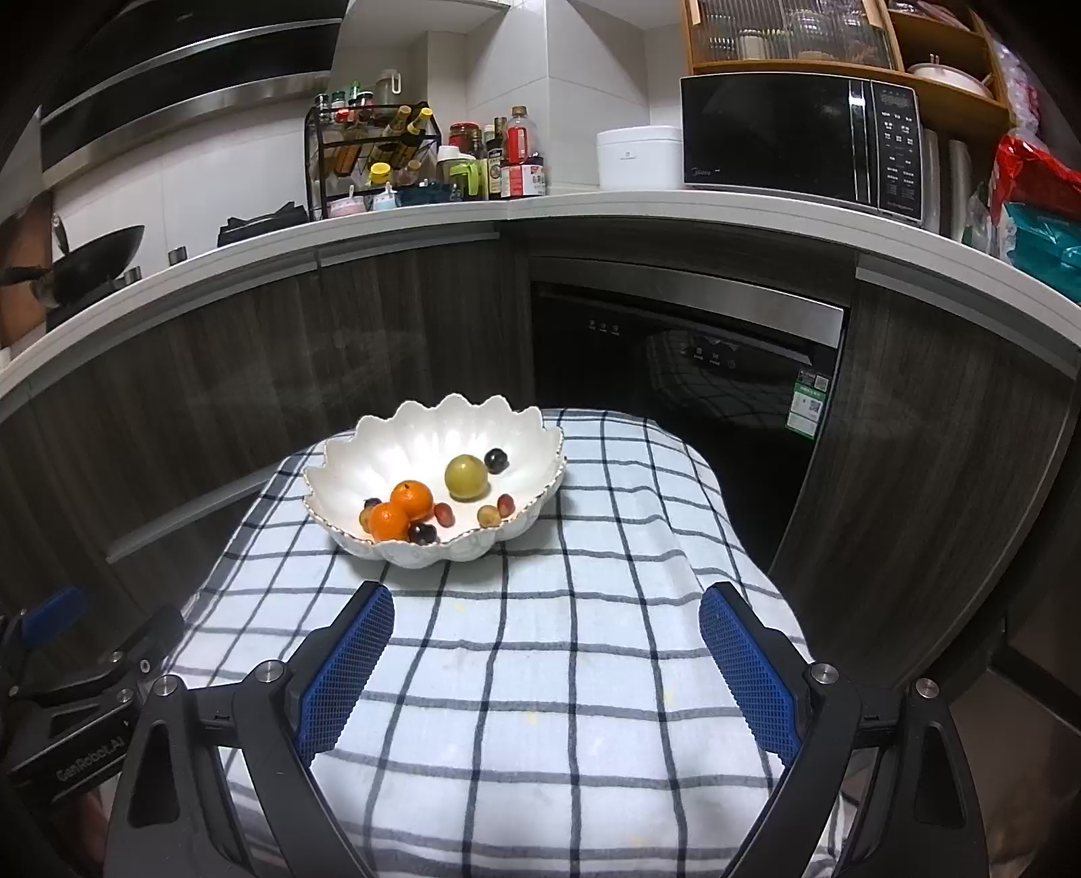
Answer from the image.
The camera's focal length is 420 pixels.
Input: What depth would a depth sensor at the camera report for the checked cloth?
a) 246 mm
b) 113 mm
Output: a
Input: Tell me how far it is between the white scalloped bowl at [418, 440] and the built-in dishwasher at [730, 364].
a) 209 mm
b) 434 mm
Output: b
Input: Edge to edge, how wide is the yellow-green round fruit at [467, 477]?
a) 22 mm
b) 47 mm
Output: b
